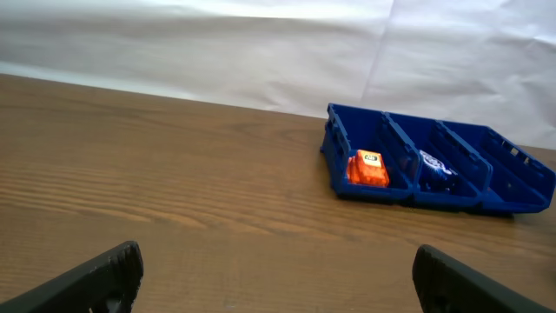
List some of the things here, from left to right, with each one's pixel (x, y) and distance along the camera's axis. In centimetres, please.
1. blue plastic bin: [348, 129]; 49.6 cm
2. orange snack package: [366, 167]; 39.0 cm
3. blue plastic bin: [432, 136]; 48.7 cm
4. dark blue package: [435, 176]; 40.2 cm
5. blue plastic bin: [519, 183]; 41.8 cm

